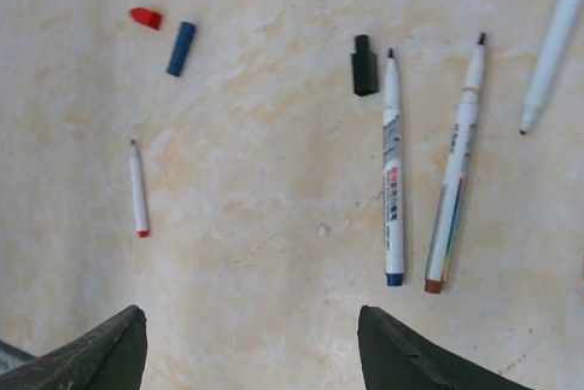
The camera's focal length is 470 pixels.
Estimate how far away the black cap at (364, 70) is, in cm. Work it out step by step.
True size ≈ 3.6 cm
Opposite edges: (363, 35), (366, 95)
Size in pixels = √((366 - 363)² + (95 - 35)²) = 60 px
Depth = focal length · true size / size in pixels = 470 · 3.6 / 60 = 28.2 cm
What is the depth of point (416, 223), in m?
0.266
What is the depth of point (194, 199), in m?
0.378
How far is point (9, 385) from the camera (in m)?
0.087
